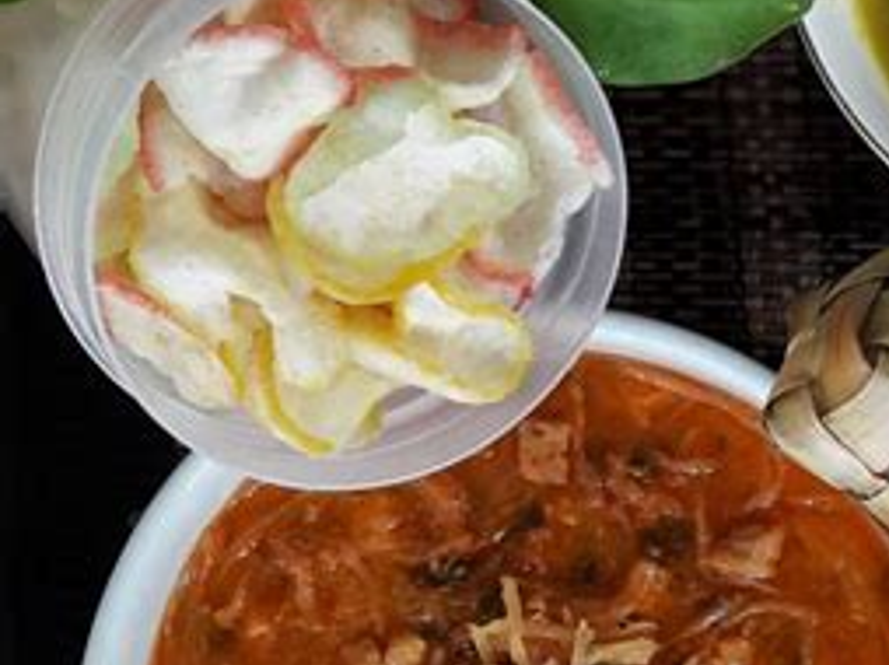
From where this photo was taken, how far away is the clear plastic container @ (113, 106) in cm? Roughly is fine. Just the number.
65
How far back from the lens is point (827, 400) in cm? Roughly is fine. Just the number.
68
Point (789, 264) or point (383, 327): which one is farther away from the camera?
point (789, 264)
